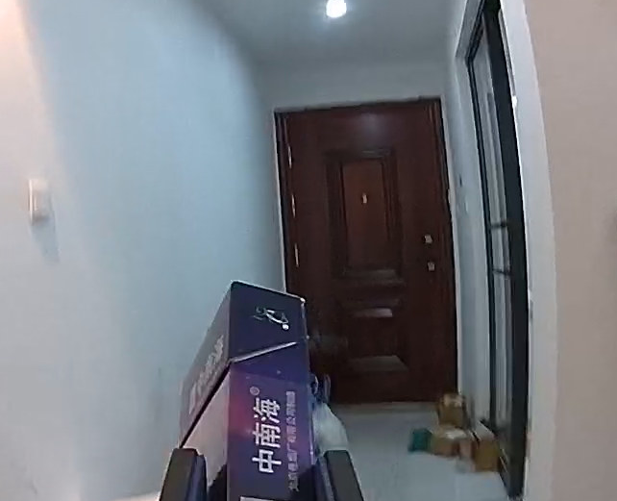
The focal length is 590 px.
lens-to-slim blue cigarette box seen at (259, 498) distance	0.10 m.
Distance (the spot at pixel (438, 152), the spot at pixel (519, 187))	1.79 m.
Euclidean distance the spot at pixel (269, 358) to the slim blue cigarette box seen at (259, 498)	0.03 m.
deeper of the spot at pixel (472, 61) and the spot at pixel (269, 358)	The spot at pixel (472, 61).
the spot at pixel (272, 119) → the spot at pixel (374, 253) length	1.21 m.
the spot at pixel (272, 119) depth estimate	4.25 m.
